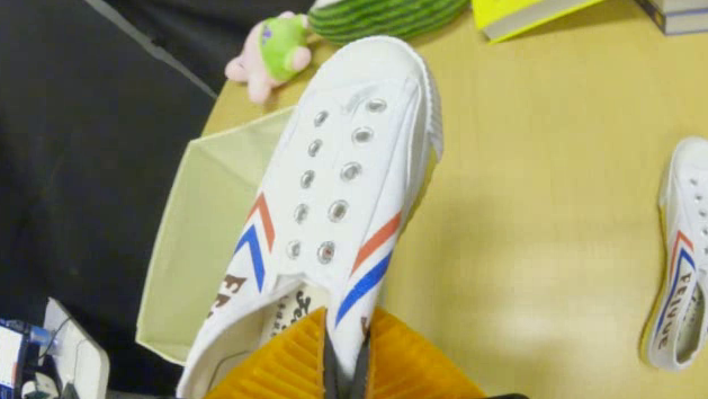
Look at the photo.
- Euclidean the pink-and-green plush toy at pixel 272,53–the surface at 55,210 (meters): 0.891
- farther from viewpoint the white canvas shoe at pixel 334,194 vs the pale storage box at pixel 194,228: pale storage box
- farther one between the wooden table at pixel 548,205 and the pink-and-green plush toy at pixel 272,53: pink-and-green plush toy
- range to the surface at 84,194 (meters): 0.914
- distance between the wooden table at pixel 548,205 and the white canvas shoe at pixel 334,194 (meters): 0.291
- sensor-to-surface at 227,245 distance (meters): 0.479
